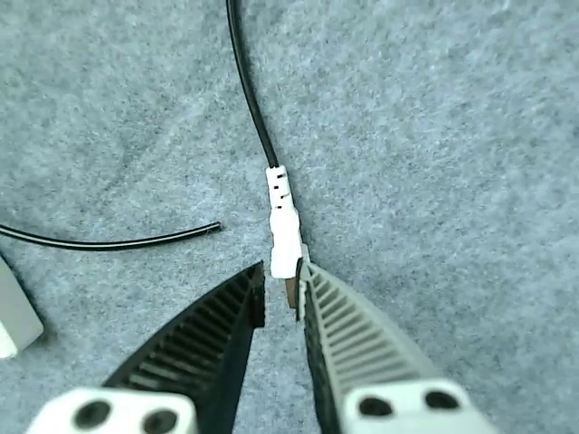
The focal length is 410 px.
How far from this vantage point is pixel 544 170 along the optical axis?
0.484 ft

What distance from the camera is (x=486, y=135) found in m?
0.144

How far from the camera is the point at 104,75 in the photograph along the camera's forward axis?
0.143 metres

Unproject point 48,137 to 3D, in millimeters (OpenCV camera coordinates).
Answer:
(-90, -29, 153)

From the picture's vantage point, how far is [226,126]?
0.483 feet

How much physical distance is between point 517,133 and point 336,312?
94 millimetres

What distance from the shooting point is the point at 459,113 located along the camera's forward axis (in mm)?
142

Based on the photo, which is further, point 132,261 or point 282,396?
point 282,396

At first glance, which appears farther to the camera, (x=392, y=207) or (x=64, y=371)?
(x=64, y=371)

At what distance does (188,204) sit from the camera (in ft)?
0.525

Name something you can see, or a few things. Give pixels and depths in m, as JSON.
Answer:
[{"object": "white two-prong plug", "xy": [283, 231], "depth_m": 0.150}, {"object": "white block", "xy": [13, 321], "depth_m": 0.168}]

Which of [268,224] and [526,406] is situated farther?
[526,406]

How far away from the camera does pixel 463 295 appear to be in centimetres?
16.9

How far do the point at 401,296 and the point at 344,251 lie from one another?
1.25 inches

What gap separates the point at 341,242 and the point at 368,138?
0.139 feet

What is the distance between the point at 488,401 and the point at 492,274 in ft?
0.228

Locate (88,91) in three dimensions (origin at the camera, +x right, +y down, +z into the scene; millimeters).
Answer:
(-72, -44, 146)

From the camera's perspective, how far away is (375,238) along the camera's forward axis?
0.528ft
